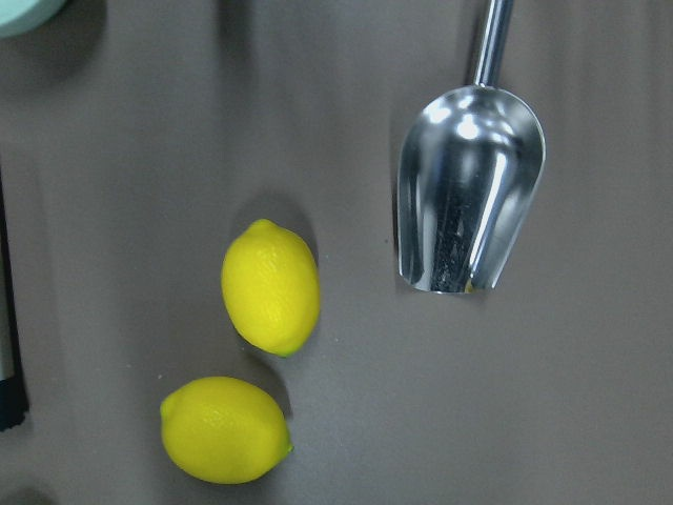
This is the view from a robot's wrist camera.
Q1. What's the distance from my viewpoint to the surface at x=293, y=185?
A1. 0.357 m

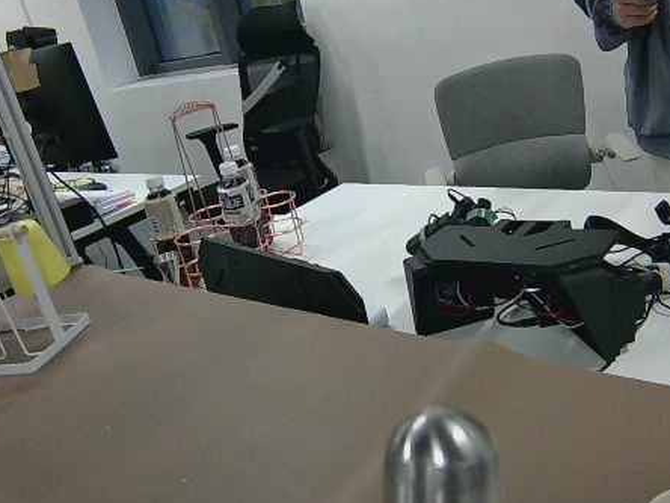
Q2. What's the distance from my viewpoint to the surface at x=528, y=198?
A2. 1.343 m

